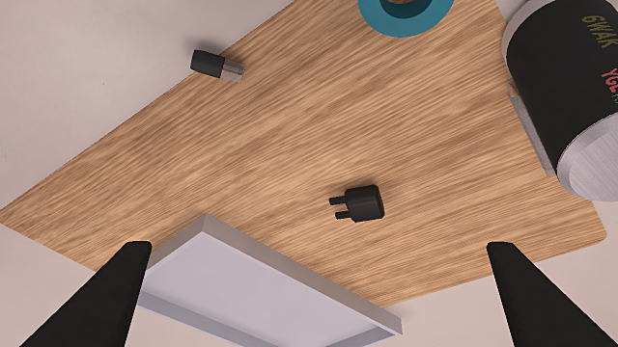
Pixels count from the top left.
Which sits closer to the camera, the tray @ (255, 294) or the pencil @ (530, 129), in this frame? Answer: Comparing the tray @ (255, 294) and the pencil @ (530, 129), the smaller distance from the camera belongs to the pencil.
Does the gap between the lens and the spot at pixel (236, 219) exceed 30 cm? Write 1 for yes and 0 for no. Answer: 1
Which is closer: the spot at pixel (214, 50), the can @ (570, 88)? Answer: In the depth comparison of the spot at pixel (214, 50) and the can @ (570, 88), the closer one is the can @ (570, 88).
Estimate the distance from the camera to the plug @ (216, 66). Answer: The plug @ (216, 66) has a depth from the camera of 32.1 cm.
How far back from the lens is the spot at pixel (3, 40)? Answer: The depth at the spot at pixel (3, 40) is 32.6 cm.
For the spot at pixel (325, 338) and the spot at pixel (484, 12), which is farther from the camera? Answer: Of the spot at pixel (325, 338) and the spot at pixel (484, 12), the camera is farther from the spot at pixel (325, 338).
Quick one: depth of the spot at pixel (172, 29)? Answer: From the viewpoint of this photo, the spot at pixel (172, 29) is 31.5 cm away.
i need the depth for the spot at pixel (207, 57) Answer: Measured from the camera, the spot at pixel (207, 57) is 31.9 cm away.
